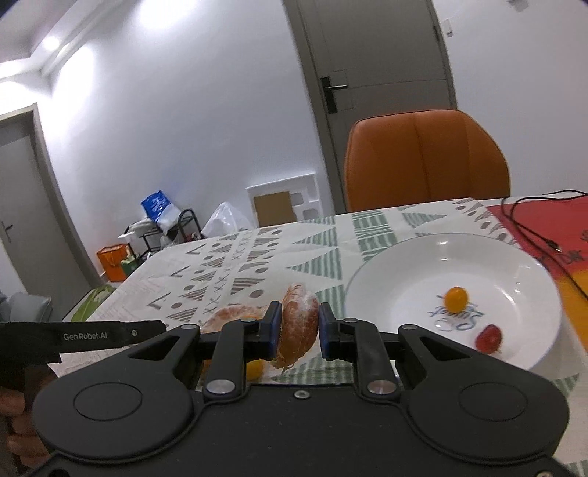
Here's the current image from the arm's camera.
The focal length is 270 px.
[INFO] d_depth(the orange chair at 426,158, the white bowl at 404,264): 0.388 m.
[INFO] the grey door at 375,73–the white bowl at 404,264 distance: 1.479 m.
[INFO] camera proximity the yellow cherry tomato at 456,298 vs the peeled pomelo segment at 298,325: The peeled pomelo segment.
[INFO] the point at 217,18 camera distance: 1.249 m.
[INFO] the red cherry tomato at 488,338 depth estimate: 0.169 m.
